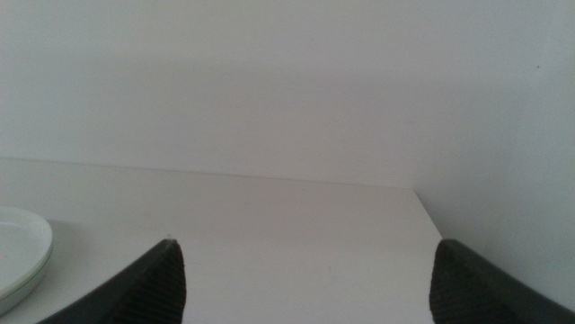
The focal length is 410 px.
1. What's the straight-line gap from fingertip to the white bowl near 24,229? Answer in a sentence.
The gap from the gripper tips to the white bowl near 24,229 is around 42.3 cm.
